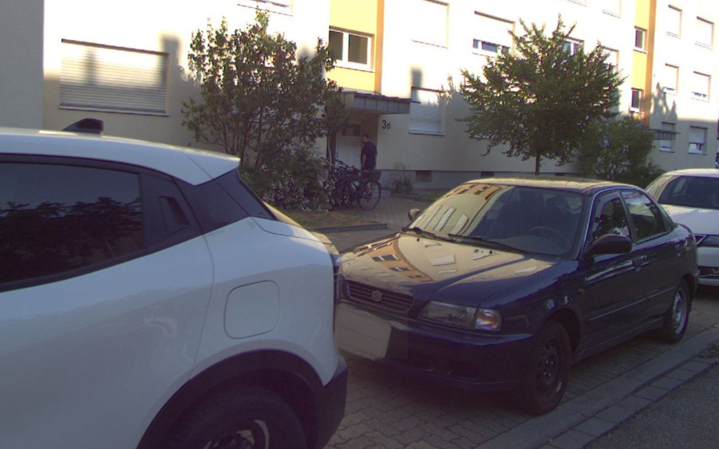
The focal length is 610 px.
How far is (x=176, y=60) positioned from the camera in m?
13.4

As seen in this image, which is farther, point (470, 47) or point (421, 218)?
point (470, 47)

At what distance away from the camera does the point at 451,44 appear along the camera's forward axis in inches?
790

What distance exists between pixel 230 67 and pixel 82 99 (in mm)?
3226

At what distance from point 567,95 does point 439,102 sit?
4283mm

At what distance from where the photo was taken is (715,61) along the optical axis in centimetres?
3533

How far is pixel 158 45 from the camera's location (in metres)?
13.0

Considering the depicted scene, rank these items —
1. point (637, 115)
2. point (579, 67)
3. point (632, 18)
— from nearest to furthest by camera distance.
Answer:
point (579, 67) → point (637, 115) → point (632, 18)

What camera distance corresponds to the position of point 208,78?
1266 cm

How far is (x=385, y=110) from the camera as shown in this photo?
1775cm

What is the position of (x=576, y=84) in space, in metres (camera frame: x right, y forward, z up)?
(5.38, 16.13, 3.43)

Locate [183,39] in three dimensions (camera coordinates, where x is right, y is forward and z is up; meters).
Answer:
(-4.04, 13.45, 4.08)

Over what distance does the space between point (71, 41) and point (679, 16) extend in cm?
3034

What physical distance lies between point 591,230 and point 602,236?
140 mm

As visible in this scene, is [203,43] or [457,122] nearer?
[203,43]

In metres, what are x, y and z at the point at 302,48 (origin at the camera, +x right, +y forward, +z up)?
(-1.52, 15.89, 4.47)

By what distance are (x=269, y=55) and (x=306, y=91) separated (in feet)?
4.05

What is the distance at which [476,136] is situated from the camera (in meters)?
21.5

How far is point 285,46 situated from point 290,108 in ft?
4.34

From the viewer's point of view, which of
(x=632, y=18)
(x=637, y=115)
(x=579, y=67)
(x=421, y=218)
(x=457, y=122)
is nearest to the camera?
(x=421, y=218)

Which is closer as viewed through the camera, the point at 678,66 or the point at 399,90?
the point at 399,90

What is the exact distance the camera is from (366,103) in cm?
1621

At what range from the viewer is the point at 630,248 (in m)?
4.62
